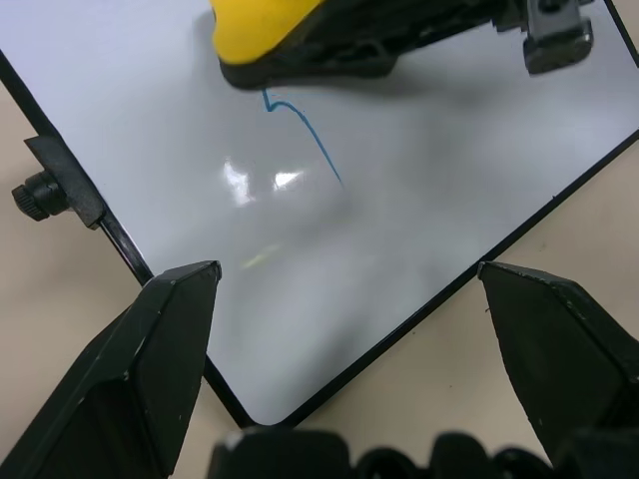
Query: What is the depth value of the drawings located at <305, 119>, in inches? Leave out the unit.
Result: 6.1
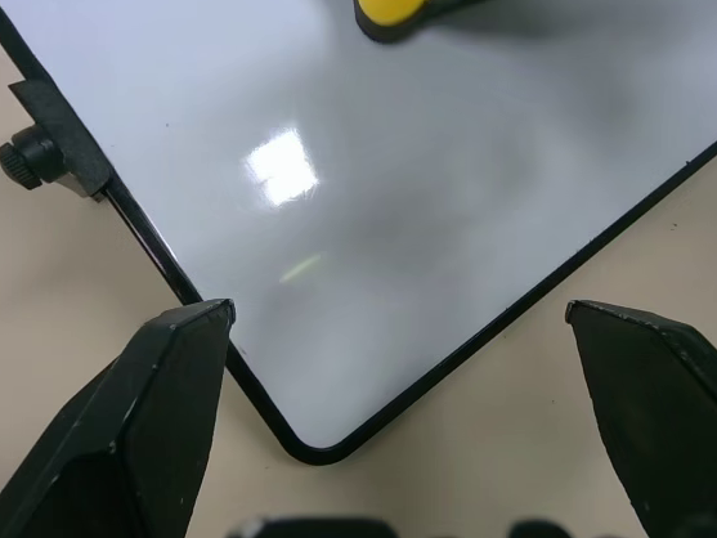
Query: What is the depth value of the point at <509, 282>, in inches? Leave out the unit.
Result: 6.4
